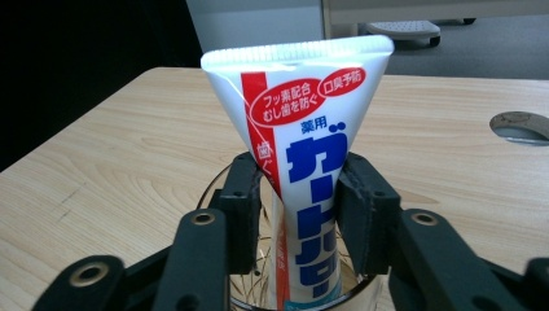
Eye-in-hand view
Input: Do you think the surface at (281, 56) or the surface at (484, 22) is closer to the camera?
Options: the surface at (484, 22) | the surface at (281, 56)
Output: the surface at (281, 56)
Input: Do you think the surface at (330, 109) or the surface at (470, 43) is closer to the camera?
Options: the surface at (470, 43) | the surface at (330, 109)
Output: the surface at (330, 109)
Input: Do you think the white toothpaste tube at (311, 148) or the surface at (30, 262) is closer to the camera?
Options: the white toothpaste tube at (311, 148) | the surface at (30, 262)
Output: the white toothpaste tube at (311, 148)
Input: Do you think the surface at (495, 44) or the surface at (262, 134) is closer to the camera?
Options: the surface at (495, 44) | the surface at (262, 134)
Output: the surface at (262, 134)
